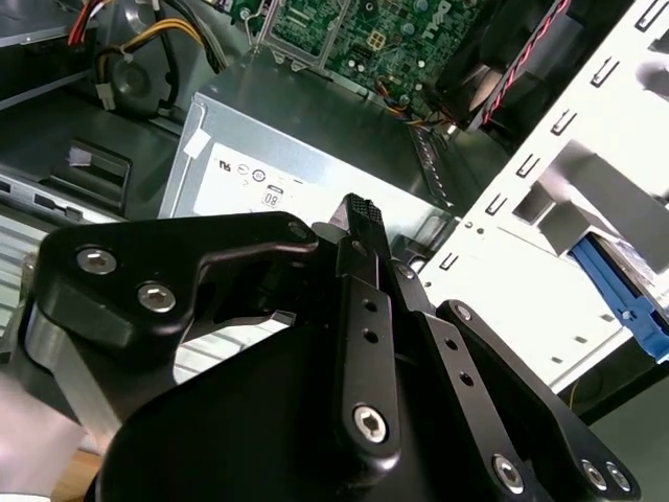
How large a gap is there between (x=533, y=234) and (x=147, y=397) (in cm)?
40.7

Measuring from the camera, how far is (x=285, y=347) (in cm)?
8.2

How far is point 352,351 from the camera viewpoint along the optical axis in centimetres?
7.7

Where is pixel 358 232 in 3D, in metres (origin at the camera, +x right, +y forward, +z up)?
(0.008, 0.136, 0.005)

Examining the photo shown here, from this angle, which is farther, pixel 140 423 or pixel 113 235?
pixel 113 235

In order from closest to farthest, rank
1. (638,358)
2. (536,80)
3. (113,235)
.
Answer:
(113,235)
(536,80)
(638,358)

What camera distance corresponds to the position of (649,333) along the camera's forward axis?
265 millimetres

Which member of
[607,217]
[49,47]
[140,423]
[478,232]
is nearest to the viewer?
[140,423]

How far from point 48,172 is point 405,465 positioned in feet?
0.87

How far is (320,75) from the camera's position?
304 millimetres

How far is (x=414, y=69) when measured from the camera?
1.001 feet

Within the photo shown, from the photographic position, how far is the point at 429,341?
9.2 centimetres

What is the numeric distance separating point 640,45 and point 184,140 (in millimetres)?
194

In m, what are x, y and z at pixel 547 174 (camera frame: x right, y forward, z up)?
(0.189, 0.363, 0.066)

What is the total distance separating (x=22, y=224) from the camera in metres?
0.21

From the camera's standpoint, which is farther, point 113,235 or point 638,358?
point 638,358

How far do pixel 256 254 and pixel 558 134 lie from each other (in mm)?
145

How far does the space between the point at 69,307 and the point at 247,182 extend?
148mm

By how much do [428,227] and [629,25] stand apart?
115mm

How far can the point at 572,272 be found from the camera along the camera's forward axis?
0.43 metres

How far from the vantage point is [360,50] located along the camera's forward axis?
0.958 feet

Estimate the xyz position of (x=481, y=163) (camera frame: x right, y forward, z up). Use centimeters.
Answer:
(8.7, 24.1, 5.0)

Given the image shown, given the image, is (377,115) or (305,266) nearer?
(305,266)
